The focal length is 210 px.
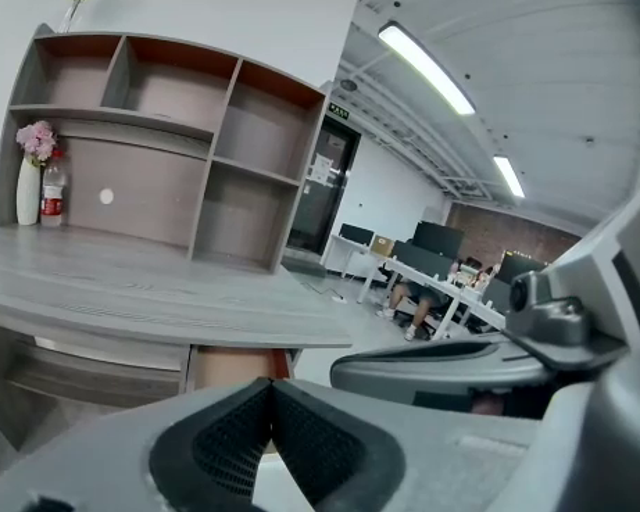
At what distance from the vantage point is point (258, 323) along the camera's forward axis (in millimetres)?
331

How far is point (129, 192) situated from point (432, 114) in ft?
11.664

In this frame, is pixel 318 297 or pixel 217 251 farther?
pixel 318 297

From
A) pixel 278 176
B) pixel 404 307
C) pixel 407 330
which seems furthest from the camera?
pixel 404 307

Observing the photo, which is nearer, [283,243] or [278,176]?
[278,176]

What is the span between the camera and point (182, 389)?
27.8 centimetres

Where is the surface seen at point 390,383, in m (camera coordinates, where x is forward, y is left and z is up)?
(0.085, -0.034, -0.056)

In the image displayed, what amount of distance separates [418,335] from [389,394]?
289.5 centimetres

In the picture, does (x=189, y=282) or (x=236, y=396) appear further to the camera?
(x=189, y=282)

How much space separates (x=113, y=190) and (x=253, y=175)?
433 millimetres

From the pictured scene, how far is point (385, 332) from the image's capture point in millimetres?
2337

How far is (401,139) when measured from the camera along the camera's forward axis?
3727 mm

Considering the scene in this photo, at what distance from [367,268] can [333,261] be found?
80.1 centimetres

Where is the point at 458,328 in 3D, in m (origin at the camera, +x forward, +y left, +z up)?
(2.081, -1.528, -0.730)

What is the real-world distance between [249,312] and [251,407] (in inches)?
11.61

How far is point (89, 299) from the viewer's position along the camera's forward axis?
0.186 metres

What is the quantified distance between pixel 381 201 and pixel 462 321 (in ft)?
8.818

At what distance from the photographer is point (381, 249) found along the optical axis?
285.4 centimetres

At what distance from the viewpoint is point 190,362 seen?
267mm

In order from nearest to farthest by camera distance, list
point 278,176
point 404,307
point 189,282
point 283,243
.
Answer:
point 189,282, point 278,176, point 283,243, point 404,307

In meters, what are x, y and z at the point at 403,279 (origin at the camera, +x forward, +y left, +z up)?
(2.980, -1.189, -0.318)

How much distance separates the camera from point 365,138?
3.762m

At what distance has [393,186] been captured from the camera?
4.319m
